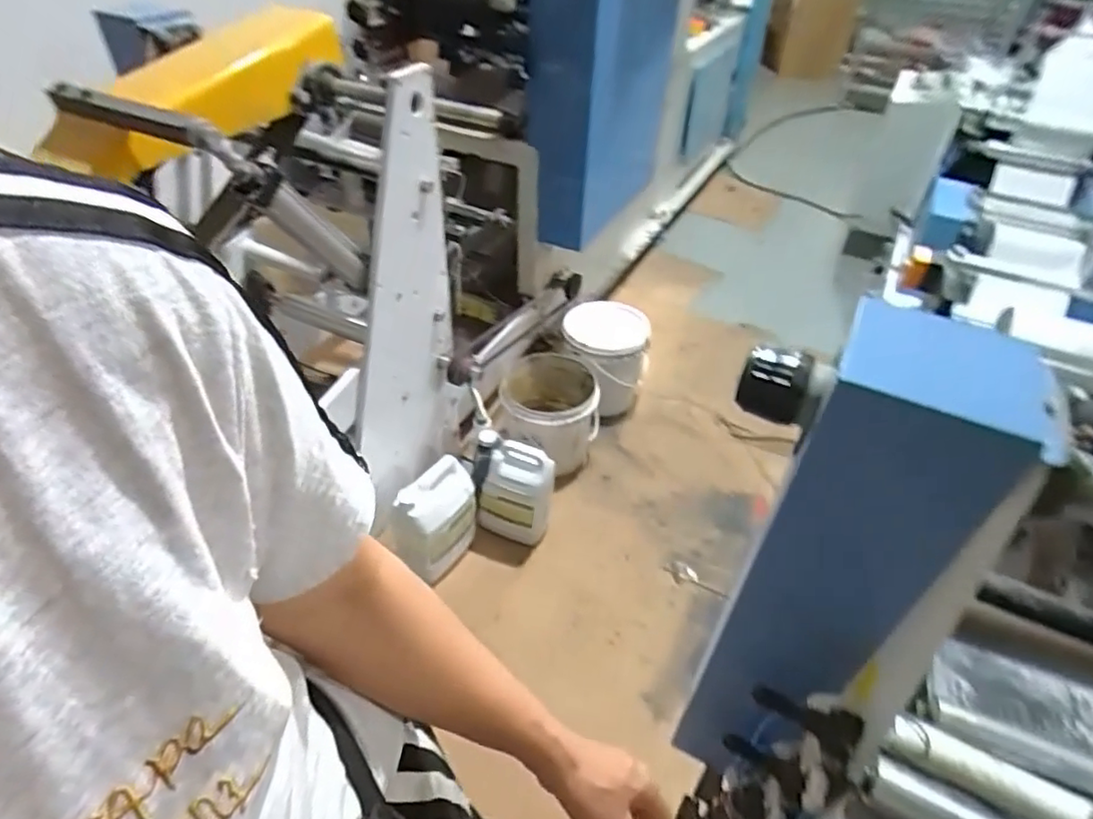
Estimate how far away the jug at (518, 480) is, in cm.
153.8
